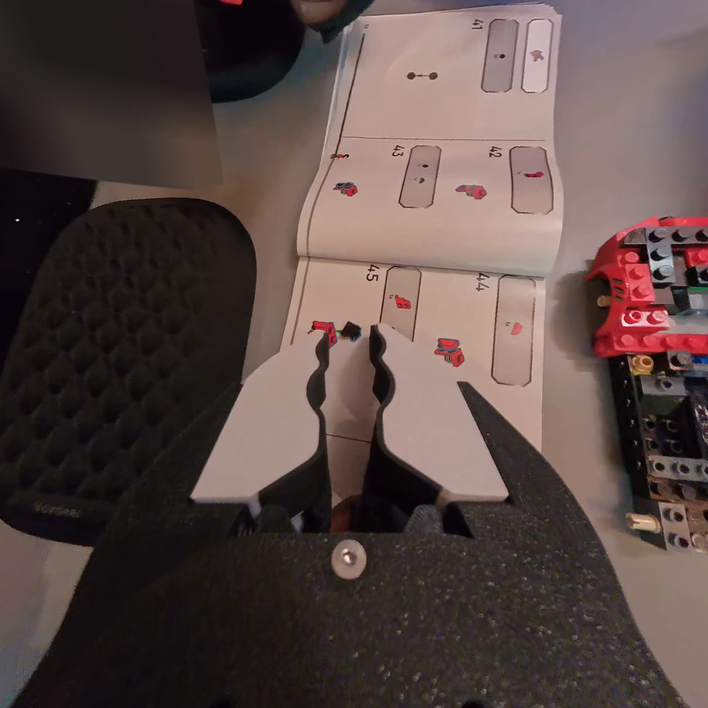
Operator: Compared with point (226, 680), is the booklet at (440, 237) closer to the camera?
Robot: no
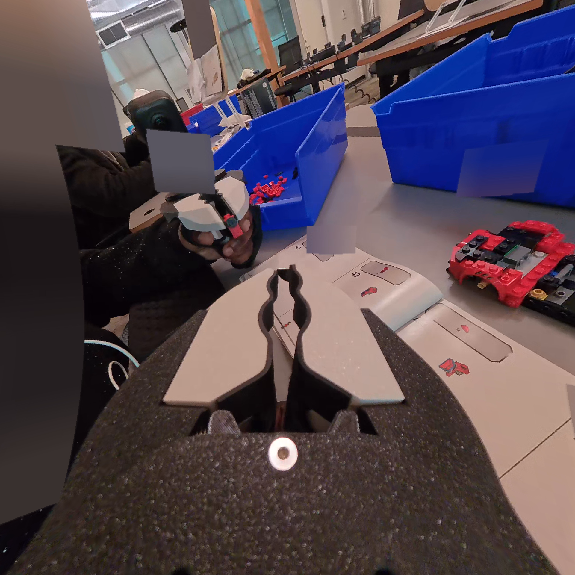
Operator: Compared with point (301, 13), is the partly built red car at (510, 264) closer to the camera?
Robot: yes
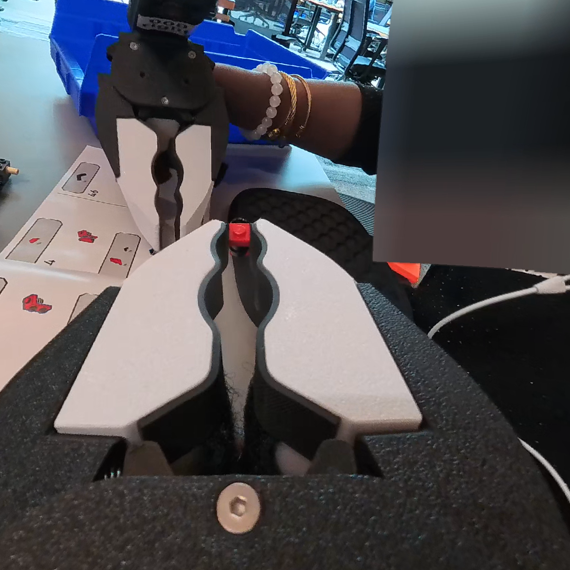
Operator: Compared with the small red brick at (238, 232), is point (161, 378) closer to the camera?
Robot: yes
